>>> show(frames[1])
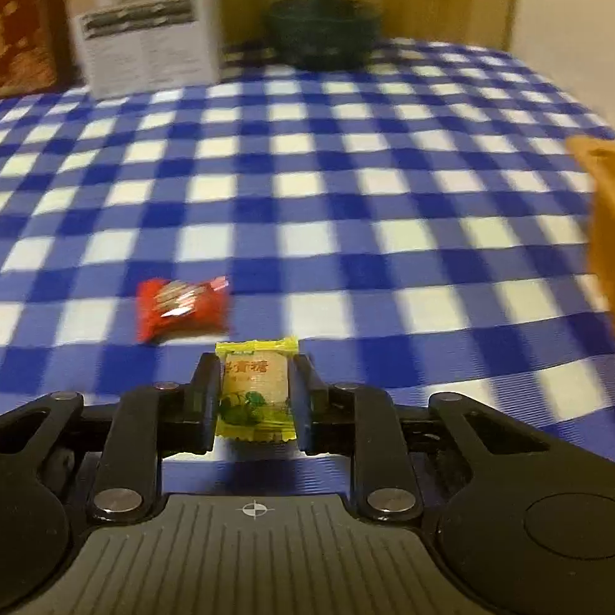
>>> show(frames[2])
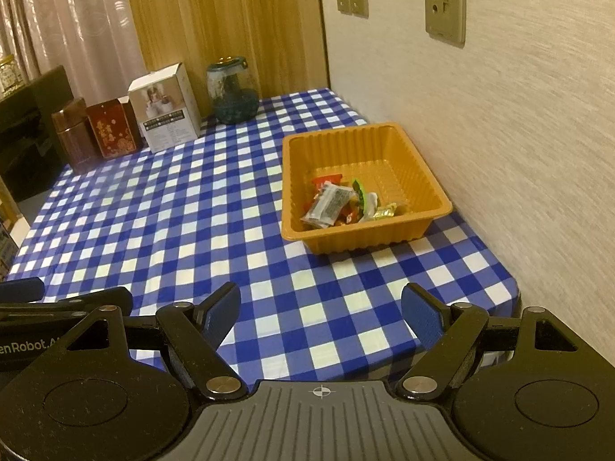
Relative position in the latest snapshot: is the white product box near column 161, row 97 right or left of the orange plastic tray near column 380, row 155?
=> left
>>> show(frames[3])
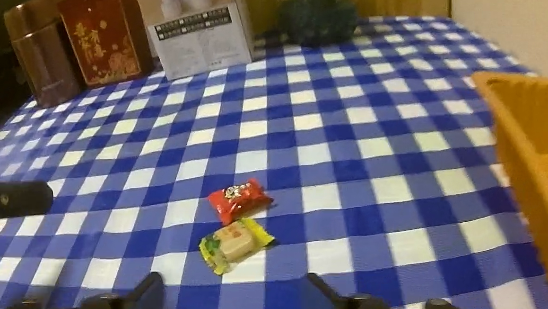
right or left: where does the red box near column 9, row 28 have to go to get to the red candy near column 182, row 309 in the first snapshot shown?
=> right
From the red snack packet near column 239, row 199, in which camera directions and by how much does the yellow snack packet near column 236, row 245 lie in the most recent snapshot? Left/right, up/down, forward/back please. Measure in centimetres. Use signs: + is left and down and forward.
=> 0.3, 2.9, -2.7
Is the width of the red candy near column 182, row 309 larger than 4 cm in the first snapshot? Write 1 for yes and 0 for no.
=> 0
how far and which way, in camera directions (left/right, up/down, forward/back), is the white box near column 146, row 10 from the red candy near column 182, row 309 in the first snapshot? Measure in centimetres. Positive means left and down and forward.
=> 6.7, -24.7, 17.9
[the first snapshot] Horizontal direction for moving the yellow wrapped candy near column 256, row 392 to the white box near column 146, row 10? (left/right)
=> left
